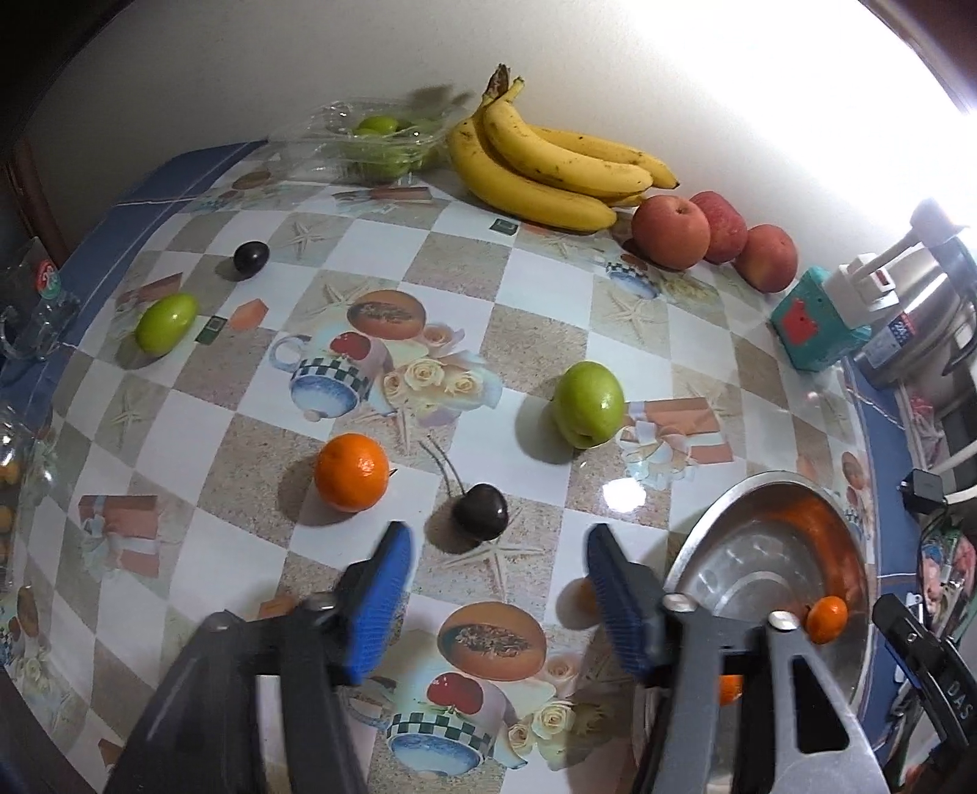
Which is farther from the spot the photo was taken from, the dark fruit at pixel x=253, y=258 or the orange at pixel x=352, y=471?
the dark fruit
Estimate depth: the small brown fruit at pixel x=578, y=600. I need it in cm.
about 17.6 cm
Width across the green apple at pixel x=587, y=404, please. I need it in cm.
about 4.2 cm
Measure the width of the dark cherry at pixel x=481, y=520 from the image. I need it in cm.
about 2.6 cm
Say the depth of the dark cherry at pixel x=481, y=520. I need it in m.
about 0.169 m
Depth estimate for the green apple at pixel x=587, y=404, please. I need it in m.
about 0.185 m
